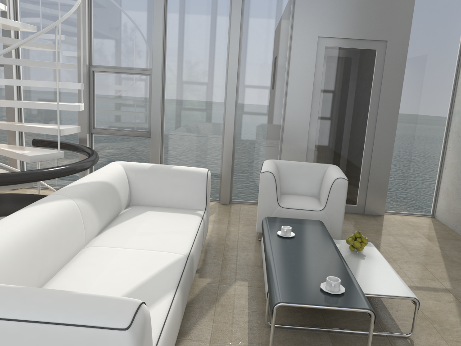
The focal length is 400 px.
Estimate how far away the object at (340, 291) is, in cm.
218.2
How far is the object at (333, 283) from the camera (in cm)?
217.2
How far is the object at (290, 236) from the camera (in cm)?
298.3
